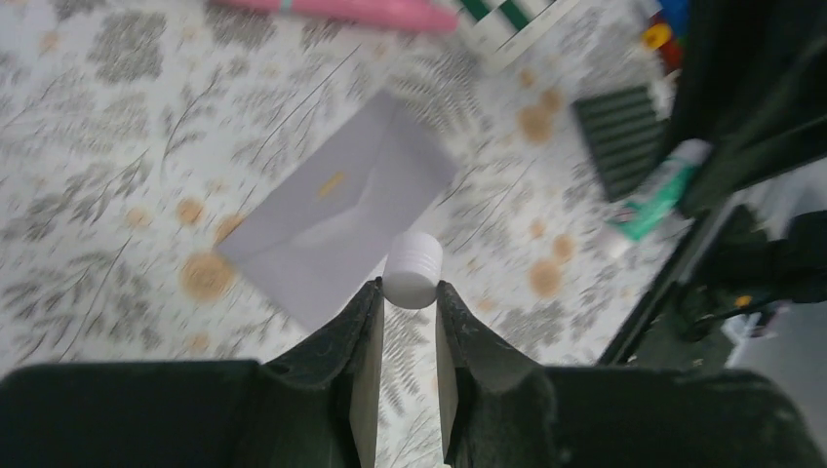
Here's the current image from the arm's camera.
Q1. Would a 40 mm slot accommodate the white cap widthwise? Answer in JSON.
A1. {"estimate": true}

Q2. How far away does the white cap sit from the point where this was shot? (in mm) A rough figure will do. Answer in JSON.
A2. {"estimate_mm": 137}

Q3. Let me know the length of the white cap. (in mm) A rough figure will do. Answer in JSON.
A3. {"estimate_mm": 27}

